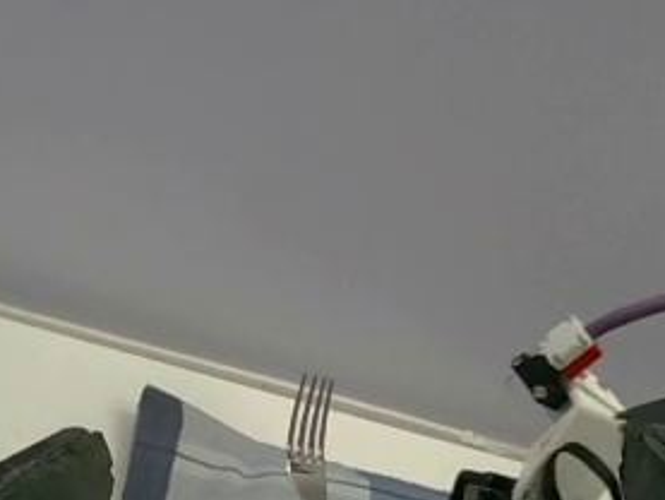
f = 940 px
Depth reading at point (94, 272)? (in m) 0.792
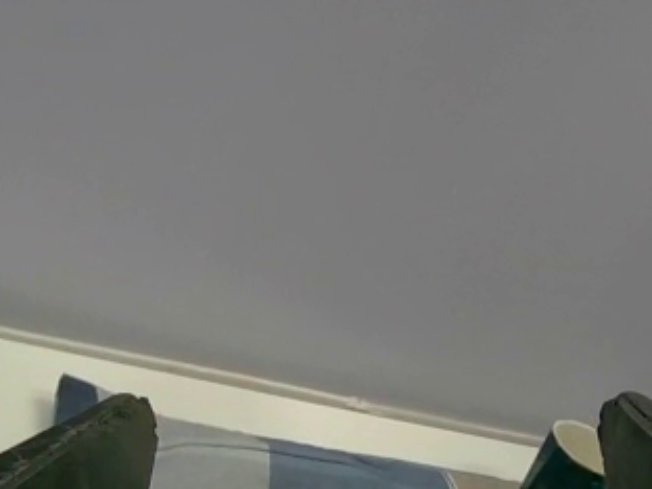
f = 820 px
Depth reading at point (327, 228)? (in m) 0.811
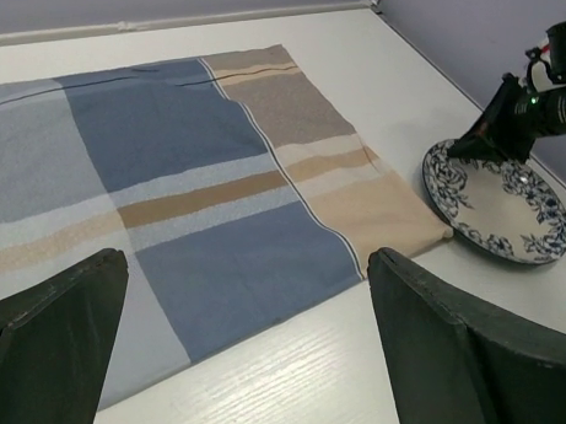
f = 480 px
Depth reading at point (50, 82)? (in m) 0.569
